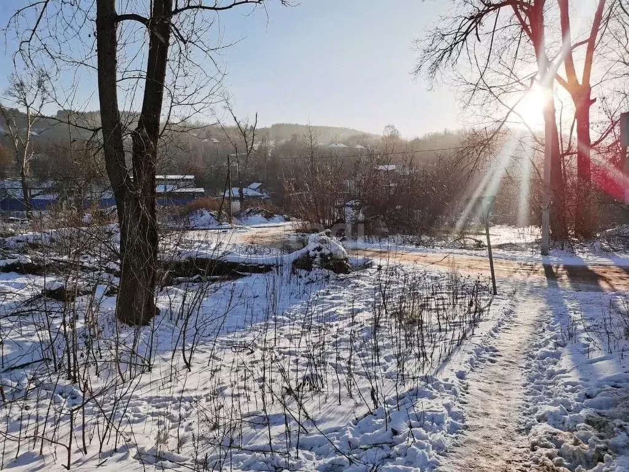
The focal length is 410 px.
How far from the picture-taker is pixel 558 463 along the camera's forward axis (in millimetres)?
2881

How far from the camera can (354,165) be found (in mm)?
23703

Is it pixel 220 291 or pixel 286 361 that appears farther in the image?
pixel 220 291

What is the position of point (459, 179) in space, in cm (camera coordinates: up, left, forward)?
(360, -920, 2570)

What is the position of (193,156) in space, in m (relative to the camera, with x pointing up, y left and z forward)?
(1.24, 1.88, 6.31)

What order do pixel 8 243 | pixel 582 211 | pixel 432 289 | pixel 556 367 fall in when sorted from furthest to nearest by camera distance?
1. pixel 582 211
2. pixel 8 243
3. pixel 432 289
4. pixel 556 367

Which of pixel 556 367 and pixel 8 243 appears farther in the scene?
pixel 8 243

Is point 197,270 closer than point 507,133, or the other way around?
point 197,270

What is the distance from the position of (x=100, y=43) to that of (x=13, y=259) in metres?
8.60

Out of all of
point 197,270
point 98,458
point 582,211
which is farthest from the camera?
point 582,211

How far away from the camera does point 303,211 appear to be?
2208 cm

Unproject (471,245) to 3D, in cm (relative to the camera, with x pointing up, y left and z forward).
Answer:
(-39, -641, 1658)

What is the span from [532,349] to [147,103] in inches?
245

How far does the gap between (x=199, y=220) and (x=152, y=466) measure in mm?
27793

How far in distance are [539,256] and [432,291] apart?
6976 mm

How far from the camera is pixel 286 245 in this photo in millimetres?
15656

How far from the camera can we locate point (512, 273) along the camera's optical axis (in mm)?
10438

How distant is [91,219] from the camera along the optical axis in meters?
5.12

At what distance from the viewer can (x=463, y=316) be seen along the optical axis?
6.55 m

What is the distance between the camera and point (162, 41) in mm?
5648

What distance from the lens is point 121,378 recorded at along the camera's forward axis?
418 cm

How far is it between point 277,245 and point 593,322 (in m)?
11.7

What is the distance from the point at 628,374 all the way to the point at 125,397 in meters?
4.91
